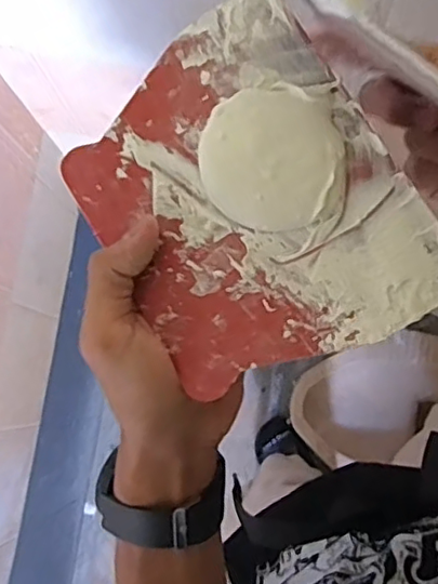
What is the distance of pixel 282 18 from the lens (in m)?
0.305

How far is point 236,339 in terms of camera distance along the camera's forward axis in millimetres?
292

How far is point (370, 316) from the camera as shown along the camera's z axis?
10.98 inches

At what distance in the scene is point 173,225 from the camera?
30.5cm

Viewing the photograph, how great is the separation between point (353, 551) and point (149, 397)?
0.714ft

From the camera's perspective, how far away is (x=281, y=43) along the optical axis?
0.304 m

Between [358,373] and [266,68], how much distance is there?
1282 millimetres

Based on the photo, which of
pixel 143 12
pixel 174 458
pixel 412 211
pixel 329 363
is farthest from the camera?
pixel 329 363

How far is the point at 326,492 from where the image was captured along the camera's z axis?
0.539 m

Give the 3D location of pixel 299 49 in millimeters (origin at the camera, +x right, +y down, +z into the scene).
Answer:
(37, -112, 302)

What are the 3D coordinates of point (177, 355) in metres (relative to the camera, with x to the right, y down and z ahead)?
(-0.019, 0.029, 0.298)

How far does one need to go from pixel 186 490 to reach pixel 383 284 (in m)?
0.141

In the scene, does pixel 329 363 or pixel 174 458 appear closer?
pixel 174 458

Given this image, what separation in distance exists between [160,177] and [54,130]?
782 millimetres

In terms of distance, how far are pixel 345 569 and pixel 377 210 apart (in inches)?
9.47

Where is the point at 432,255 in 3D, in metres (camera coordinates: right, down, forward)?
(0.092, -0.015, 0.277)

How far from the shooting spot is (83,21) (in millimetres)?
722

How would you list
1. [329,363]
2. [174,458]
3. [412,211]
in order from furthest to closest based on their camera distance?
1. [329,363]
2. [174,458]
3. [412,211]

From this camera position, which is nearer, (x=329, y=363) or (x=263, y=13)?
(x=263, y=13)

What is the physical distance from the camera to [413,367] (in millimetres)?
1512

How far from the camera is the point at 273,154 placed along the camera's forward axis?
288 mm

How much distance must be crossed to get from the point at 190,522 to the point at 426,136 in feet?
0.768

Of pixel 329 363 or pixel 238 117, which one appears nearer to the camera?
pixel 238 117
